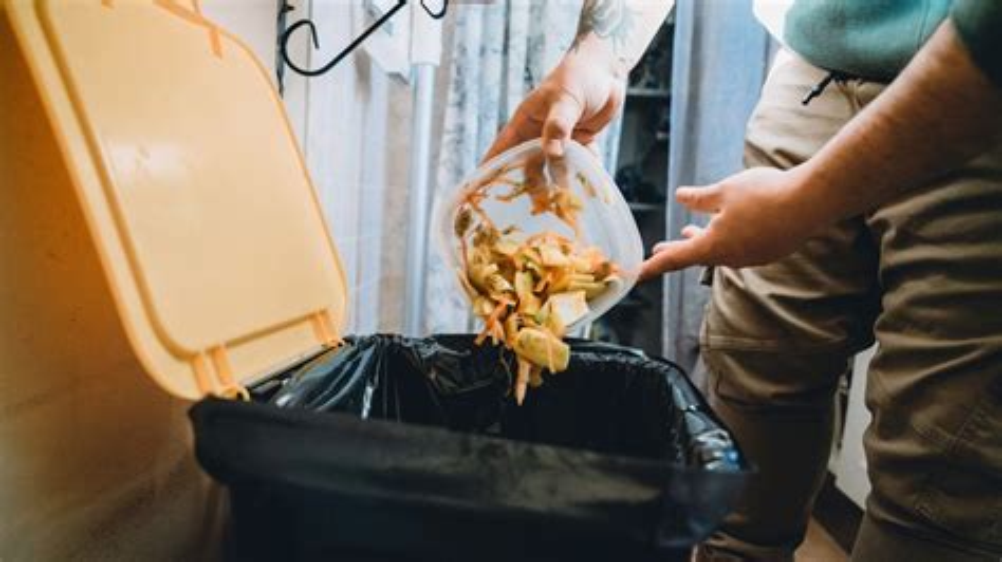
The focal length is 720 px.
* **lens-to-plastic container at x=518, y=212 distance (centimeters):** 66
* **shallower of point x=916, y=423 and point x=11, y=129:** point x=11, y=129
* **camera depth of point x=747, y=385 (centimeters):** 67
